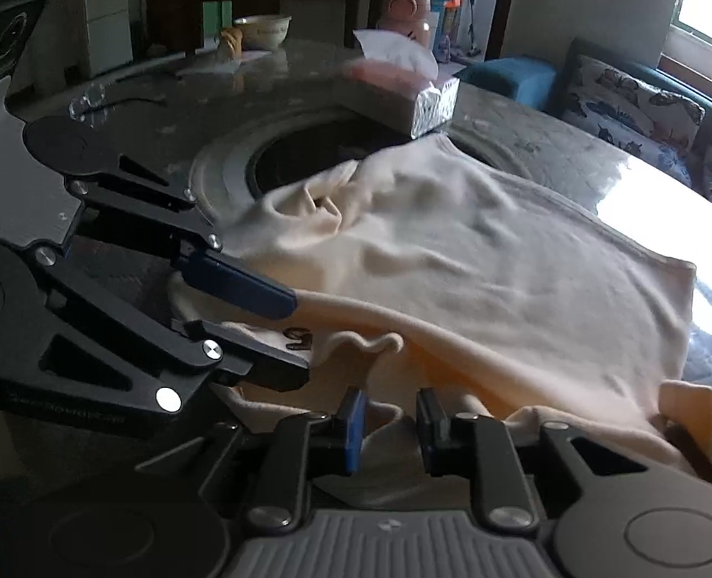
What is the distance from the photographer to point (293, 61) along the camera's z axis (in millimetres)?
622

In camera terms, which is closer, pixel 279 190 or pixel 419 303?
pixel 419 303

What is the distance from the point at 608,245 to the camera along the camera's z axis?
11.32 inches

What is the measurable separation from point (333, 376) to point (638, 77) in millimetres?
1901

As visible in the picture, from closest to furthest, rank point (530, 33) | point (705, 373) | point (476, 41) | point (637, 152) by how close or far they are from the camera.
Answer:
point (705, 373)
point (637, 152)
point (530, 33)
point (476, 41)

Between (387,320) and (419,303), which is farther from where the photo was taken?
(419,303)

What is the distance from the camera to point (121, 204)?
13.6cm

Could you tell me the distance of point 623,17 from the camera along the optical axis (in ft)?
4.076

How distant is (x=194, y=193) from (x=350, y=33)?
2.397 meters

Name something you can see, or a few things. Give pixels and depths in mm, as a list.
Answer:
- cream shirt [479,269]: 257 mm
- tissue box [407,93]: 385 mm

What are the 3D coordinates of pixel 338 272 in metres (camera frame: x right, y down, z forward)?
(-0.010, -0.010, 0.238)

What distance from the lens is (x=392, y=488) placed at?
134 millimetres

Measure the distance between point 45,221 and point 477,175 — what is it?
329 millimetres

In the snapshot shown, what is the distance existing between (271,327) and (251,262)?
5.3 cm

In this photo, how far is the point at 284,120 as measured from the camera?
42.7cm

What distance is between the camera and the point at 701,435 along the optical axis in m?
0.144

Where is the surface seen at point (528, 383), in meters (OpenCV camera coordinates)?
(0.072, 0.040, 0.157)

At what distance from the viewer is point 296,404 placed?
0.169m
